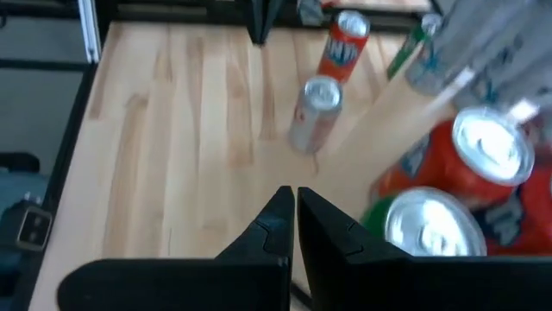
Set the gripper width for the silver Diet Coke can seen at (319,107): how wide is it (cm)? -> About 5.9 centimeters
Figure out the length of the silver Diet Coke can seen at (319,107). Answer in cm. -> About 12.6 centimeters
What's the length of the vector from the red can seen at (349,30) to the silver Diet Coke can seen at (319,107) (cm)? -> About 17.1 centimeters
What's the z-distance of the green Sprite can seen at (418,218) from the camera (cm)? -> About 14.9 centimeters
